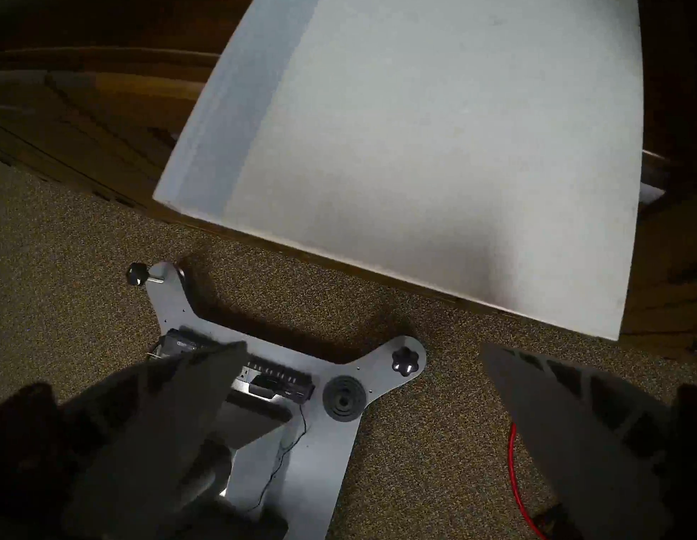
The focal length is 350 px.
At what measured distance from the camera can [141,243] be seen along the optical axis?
1030 millimetres

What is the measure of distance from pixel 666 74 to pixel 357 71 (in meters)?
0.170

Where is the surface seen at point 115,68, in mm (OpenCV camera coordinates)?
(-156, -133, 202)

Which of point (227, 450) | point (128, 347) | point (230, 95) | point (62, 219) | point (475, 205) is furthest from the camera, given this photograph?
point (62, 219)

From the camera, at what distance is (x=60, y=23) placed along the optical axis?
0.210 m

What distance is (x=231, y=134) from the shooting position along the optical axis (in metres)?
0.146

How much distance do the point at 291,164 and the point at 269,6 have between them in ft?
0.305

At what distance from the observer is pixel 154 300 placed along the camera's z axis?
35.23 inches

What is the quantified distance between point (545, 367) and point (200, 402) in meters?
0.087

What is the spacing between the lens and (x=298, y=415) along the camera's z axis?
2.585ft

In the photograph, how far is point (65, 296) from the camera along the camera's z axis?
1.040 metres

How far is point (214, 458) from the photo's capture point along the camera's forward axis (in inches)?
25.68

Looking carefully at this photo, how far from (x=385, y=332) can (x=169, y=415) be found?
0.845 m

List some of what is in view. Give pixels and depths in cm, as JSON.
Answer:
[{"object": "grey-blue spine strip", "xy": [272, 61], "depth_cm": 15.0}]

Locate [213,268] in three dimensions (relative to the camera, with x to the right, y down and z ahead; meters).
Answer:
(-0.386, -0.004, 0.985)

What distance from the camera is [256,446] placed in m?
0.712

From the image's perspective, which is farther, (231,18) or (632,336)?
(632,336)

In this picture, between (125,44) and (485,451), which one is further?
(485,451)
